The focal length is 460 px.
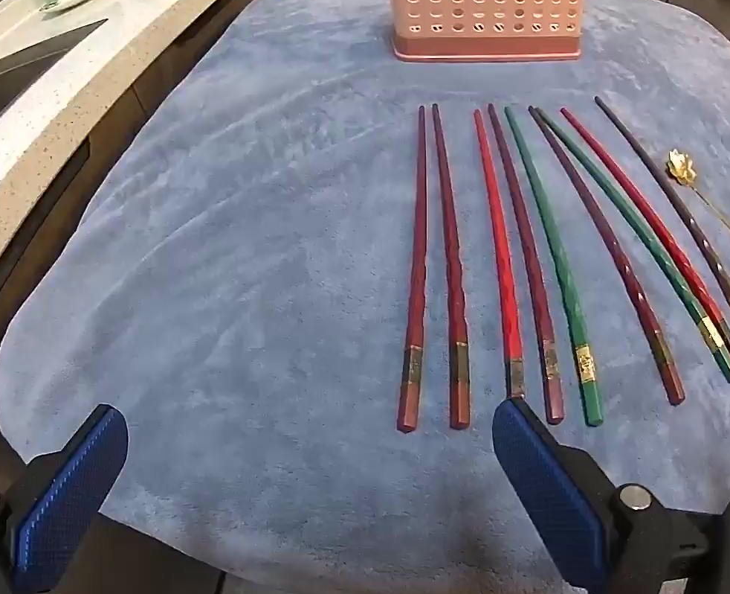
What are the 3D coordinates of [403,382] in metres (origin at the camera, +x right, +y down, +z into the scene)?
(0.018, 0.039, 0.206)

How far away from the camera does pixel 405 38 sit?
357 millimetres

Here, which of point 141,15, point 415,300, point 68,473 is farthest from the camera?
point 141,15

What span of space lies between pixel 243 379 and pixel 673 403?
0.703 ft

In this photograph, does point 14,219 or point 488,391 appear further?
point 14,219

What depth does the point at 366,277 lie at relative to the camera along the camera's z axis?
24.2 cm

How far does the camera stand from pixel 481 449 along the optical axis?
187 millimetres

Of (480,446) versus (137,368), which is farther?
(137,368)

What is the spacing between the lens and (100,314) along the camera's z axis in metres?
0.238

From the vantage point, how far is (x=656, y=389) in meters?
0.190

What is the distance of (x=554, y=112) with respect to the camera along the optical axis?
314 mm

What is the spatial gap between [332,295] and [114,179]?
0.708ft

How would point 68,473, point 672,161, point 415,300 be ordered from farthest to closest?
point 672,161 > point 415,300 > point 68,473

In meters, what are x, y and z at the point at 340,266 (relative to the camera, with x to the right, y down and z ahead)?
(-0.013, -0.016, 0.248)

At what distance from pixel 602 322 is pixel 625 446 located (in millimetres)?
65

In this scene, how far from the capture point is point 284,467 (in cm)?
18.9

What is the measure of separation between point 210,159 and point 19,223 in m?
0.161

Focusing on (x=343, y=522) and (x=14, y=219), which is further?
(x=14, y=219)

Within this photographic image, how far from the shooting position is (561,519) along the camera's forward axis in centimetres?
8.1

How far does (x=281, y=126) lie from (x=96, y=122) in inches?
7.24

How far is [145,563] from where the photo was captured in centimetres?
48.2

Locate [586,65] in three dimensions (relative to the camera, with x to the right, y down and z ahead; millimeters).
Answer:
(215, -209, 354)

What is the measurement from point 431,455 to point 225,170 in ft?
0.764
